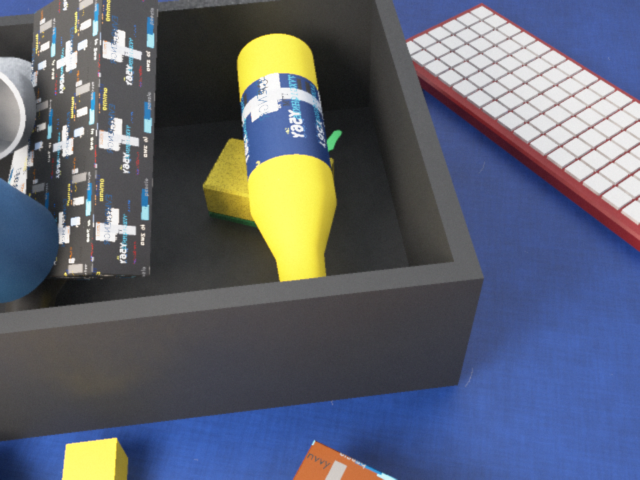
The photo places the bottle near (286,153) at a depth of 19.3 inches.
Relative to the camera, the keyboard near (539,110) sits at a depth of 25.0 inches.
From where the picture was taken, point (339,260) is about 21.7 inches away.
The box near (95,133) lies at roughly 17.0 inches from the camera.
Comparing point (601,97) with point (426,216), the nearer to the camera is point (426,216).
